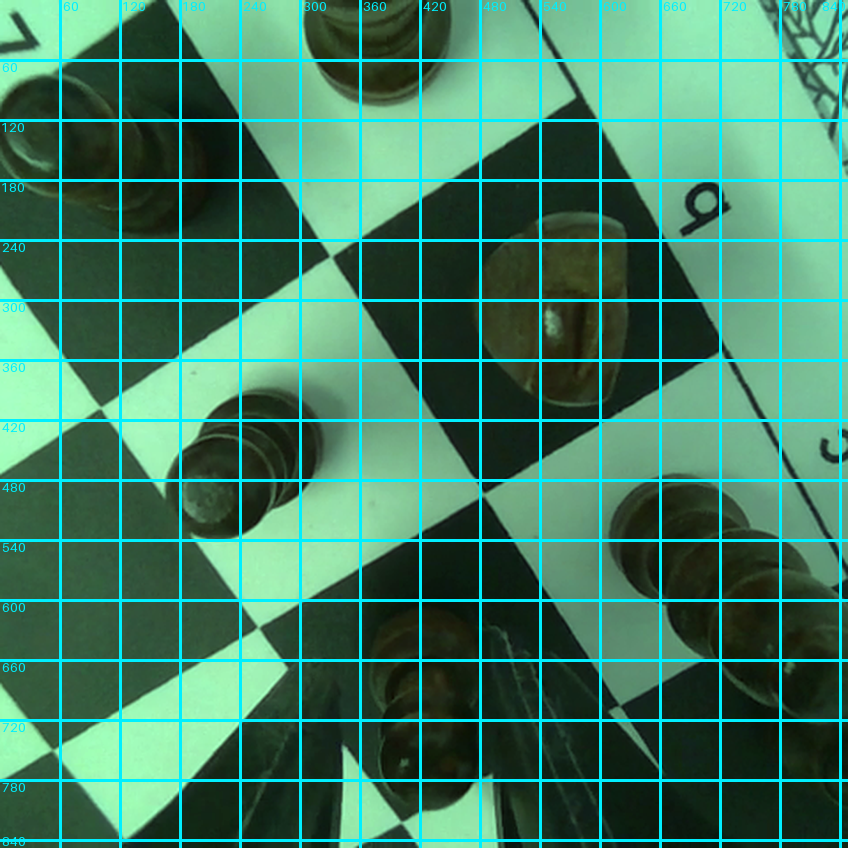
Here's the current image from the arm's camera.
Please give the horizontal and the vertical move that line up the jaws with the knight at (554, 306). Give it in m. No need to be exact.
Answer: 0.01 meters to the right; 0.05 meters up.
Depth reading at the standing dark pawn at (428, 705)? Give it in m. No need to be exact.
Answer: 0.09 meters.
